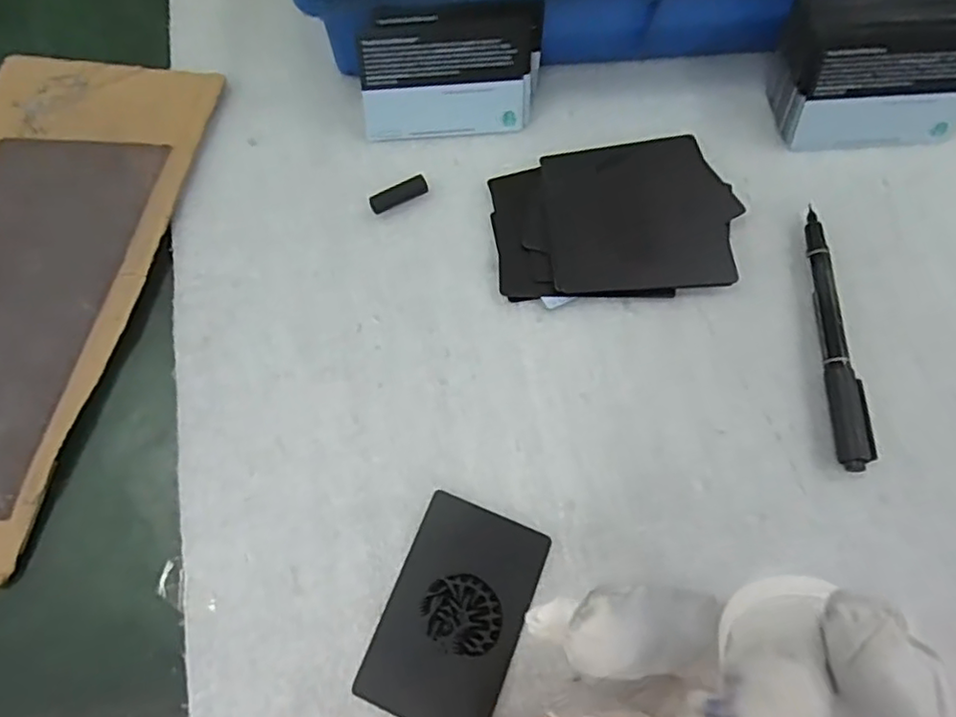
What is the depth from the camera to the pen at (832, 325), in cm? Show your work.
Edges: (811, 206), (860, 472)
True size across the line of sight ≈ 12.6 cm
Size in pixels = √((860 − 811)² + (472 − 206)²) = 270 px
Focal length ≈ 620 px
Depth = focal length × true size / size in pixels = 620 × 12.6 / 270 = 28.9 cm
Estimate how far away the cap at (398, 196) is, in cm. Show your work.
Edges: (370, 208), (426, 181)
True size across the line of sight ≈ 3.2 cm
Size in pixels = √((426 − 370)² + (208 − 181)²) = 62 px
Depth = focal length × true size / size in pixels = 620 × 3.2 / 62 = 32.0 cm
